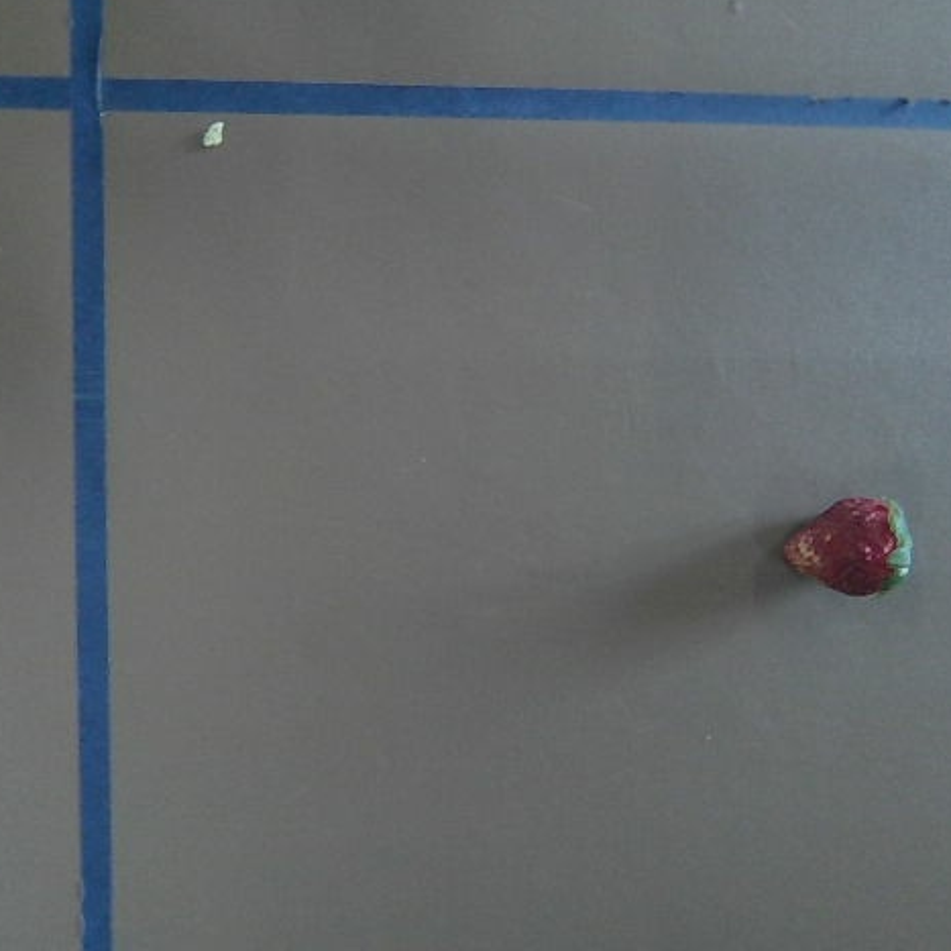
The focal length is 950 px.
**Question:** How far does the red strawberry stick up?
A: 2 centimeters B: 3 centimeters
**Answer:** B

